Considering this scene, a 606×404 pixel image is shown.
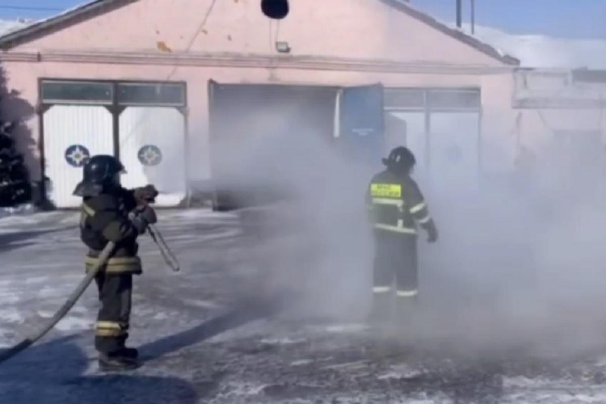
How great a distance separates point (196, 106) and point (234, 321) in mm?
13178

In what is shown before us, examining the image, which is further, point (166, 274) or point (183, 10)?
point (183, 10)

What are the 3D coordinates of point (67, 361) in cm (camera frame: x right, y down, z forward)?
(-191, 130, 753)

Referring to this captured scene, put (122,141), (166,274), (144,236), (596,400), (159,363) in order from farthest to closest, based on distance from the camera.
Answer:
(122,141)
(144,236)
(166,274)
(159,363)
(596,400)

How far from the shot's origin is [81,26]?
68.8 ft

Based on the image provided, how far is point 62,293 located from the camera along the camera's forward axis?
418 inches

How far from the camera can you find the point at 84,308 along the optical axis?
958 centimetres

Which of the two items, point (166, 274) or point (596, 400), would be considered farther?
point (166, 274)

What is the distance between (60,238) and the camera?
53.6 ft

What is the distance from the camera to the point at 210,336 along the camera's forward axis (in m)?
8.41

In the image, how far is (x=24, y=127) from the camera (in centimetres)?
2064

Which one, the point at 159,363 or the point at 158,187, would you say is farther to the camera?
the point at 158,187

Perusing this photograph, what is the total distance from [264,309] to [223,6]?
13.6 m

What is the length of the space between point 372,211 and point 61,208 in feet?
44.6

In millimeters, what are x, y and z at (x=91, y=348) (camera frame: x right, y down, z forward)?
(-1809, 1253, 7930)

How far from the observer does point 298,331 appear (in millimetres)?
8539

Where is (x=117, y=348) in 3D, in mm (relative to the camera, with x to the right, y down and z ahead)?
(-1413, 1120, 7090)

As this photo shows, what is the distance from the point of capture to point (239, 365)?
7.34 m

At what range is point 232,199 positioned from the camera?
22000 mm

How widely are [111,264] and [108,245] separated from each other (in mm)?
150

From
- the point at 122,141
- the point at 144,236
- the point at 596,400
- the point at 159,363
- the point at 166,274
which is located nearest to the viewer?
the point at 596,400

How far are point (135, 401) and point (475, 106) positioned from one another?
18484 millimetres

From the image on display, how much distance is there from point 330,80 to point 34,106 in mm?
6984
